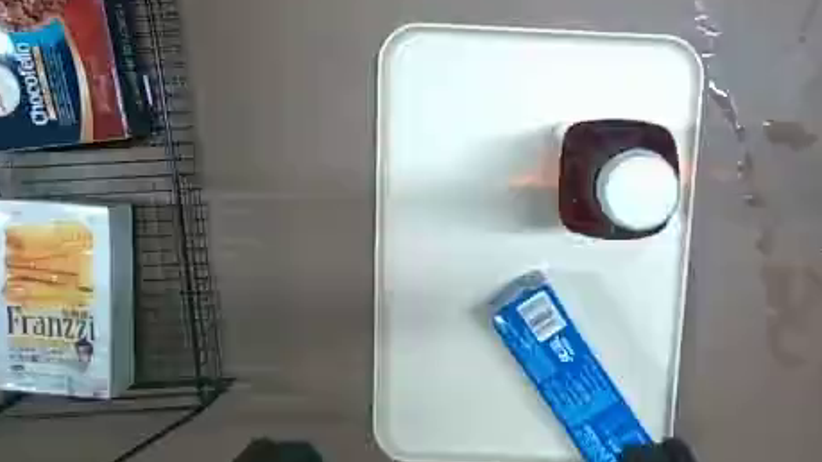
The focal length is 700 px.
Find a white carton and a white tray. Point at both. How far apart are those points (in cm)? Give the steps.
White carton: at (61, 260), depth ≈ 53.7 cm
White tray: at (475, 99), depth ≈ 57.2 cm
Gap across the image ≈ 34.8 cm
Depth gap = 57.2 - 53.7 = 3.5 cm
Distance = √(gap across the image² + depth gap²) = √(34.8² + 3.5²) = 35.0 cm
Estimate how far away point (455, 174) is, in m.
0.582
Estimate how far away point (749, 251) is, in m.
0.599
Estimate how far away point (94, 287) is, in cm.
54.1
